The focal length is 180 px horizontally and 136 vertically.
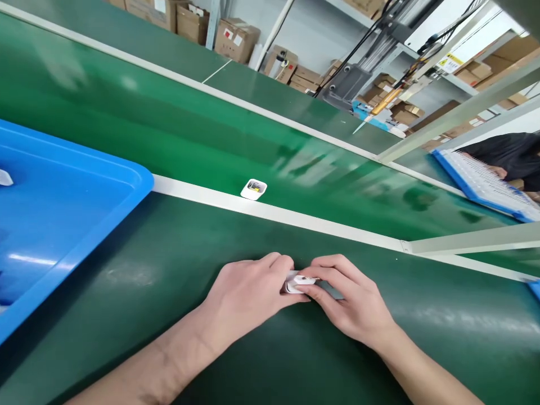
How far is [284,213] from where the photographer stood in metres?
0.357

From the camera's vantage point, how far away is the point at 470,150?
4.139 ft

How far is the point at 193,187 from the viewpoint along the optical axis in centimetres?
31.4

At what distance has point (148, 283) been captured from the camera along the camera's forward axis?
21.8cm

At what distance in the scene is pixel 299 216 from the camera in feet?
1.206

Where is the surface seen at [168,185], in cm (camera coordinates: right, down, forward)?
(-16.8, -3.7, 29.8)

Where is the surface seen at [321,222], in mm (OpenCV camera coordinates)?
(107, 56, 380)

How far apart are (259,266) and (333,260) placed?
9.7cm

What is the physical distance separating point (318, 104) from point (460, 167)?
2.676 feet

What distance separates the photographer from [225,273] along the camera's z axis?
22.7cm

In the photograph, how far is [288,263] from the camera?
232mm

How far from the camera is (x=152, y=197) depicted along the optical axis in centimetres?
28.1

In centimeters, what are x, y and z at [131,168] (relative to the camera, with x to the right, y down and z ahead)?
(-19.2, -6.3, 24.8)

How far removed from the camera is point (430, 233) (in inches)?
63.12
